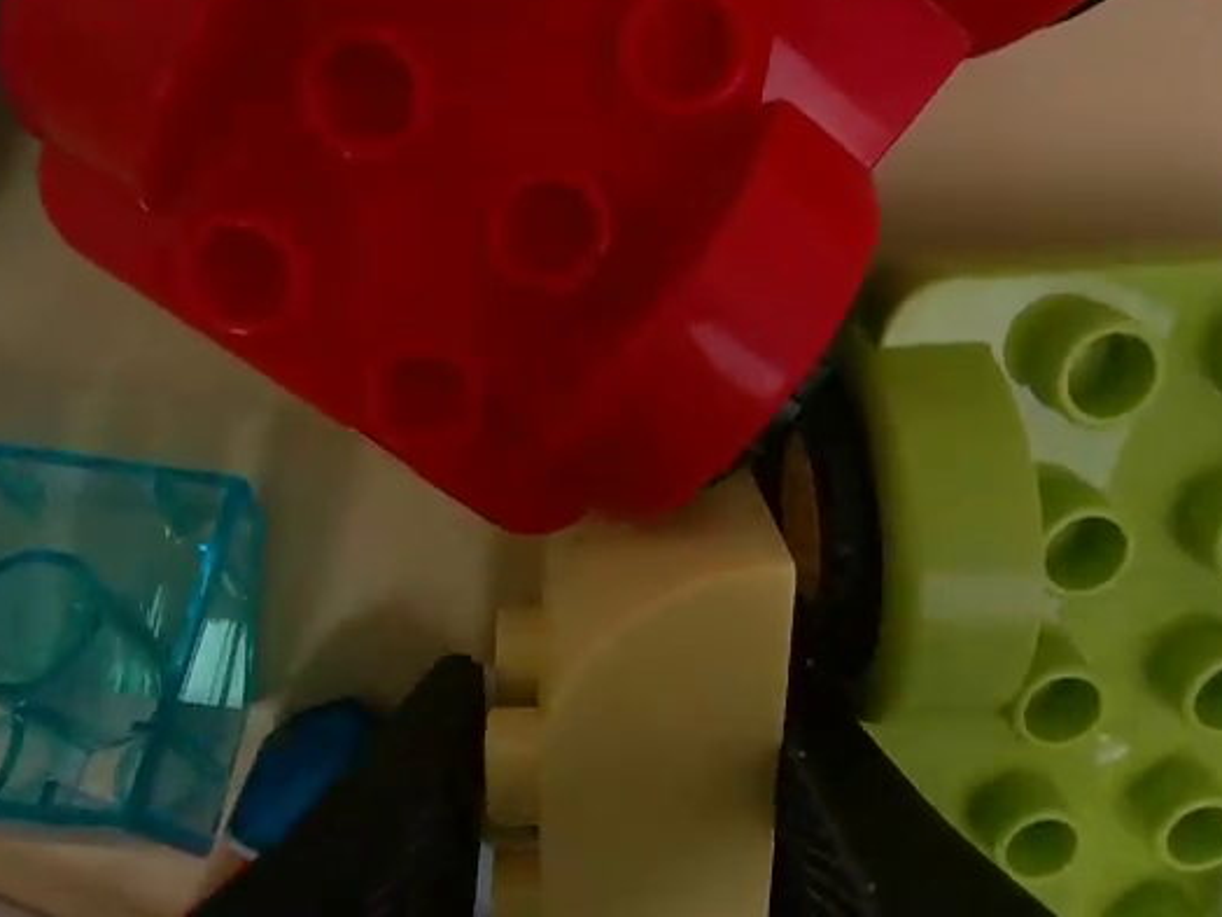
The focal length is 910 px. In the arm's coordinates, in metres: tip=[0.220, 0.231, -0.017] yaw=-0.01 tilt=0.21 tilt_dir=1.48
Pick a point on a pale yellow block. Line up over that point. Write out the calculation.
Pale yellow block: at (665, 710)
Where the gripper would land: (607, 696)
Error right in the picture ≈ 0.004 m
Error up in the picture ≈ 0.013 m
Picture right, in the arm's axes = (cos(yaw), sin(yaw)) = (cos(-0.01), sin(-0.01)) = (1.000, -0.010)
Picture up, in the arm's axes = (-sin(yaw), cos(yaw)) = (0.010, 1.000)
Move = error right × picture right + error up × picture up = 0.004 × (1.000, -0.010) + 0.013 × (0.010, 1.000) = (0.004, 0.013) m
New position = tip + move = (0.220, 0.231) + (0.004, 0.013) = (0.224, 0.244) m
Distance to move = √(0.004² + 0.013²) = 0.014 m
Lined up before moving (within 0.02 m)? 0.014 < 0.02, so yes
